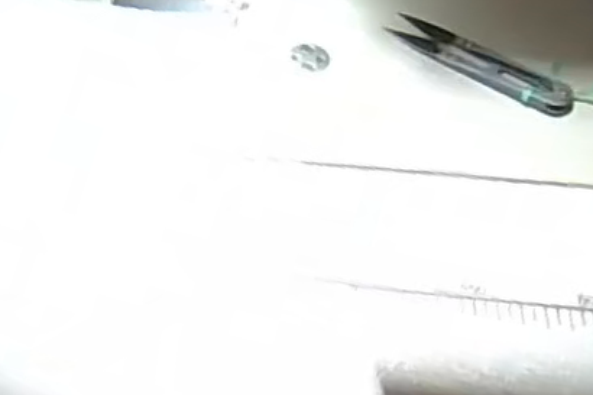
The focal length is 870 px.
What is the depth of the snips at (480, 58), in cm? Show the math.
Edge pixels: (387, 28), (571, 111)
Actual size ≈ 10.5 cm
Apparent size = √((571 - 387)² + (111 - 28)²) = 202 px
Depth = focal length · actual size / apparent size = 870 · 10.5 / 202 = 45.2 cm
